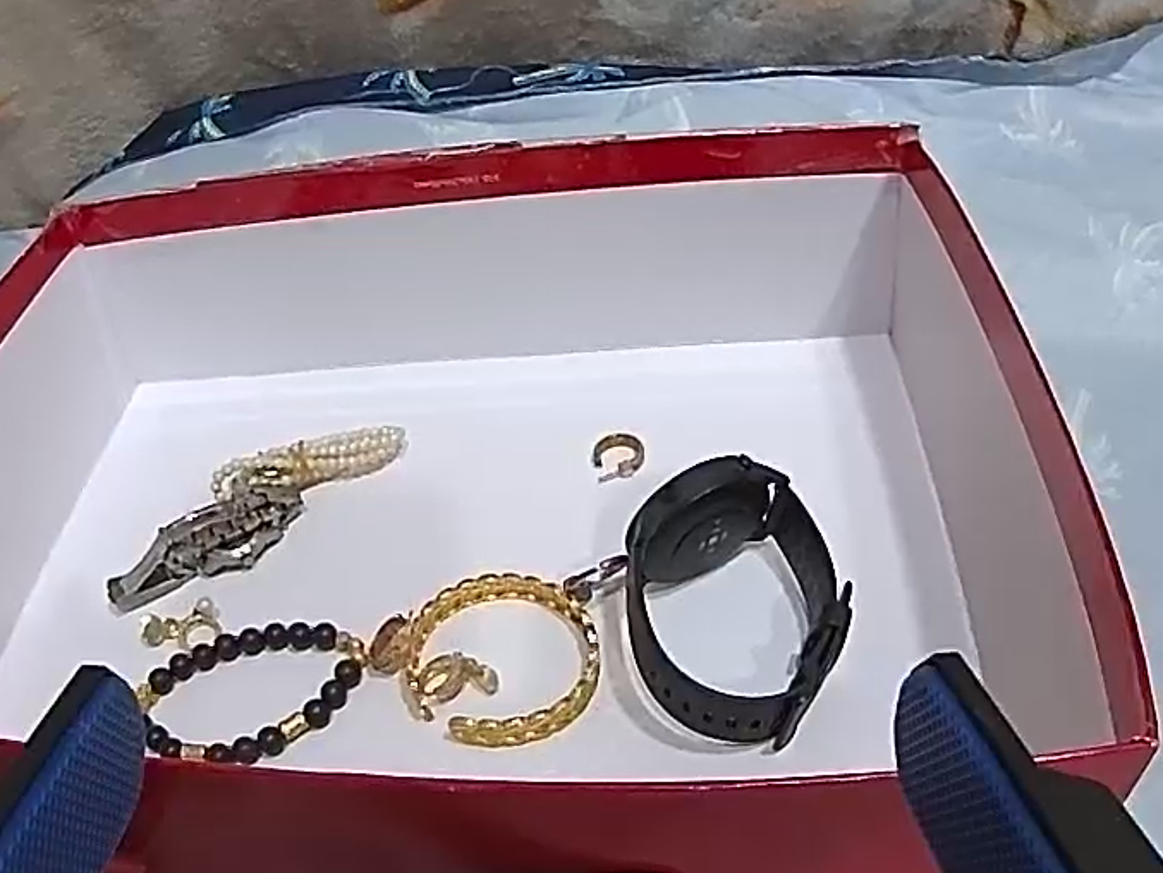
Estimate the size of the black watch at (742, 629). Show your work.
Physical size ~ 7.7 cm
Edge pixels: (666, 481), (795, 731)
Size in pixels = sqrt((795 - 666)**2 + (731 - 481)**2) = 281 px
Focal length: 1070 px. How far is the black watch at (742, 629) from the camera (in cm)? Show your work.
Distance from the camera = focal length * physical size / size in pixels = 1070 * 7.7 / 281 = 29.3 cm
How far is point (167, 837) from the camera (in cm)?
20.5
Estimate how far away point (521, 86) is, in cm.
49.2
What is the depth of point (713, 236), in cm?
37.9
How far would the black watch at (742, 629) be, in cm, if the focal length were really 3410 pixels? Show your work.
Distance from the camera = focal length * physical size / size in pixels = 3410 * 7.7 / 281 = 93.4 cm
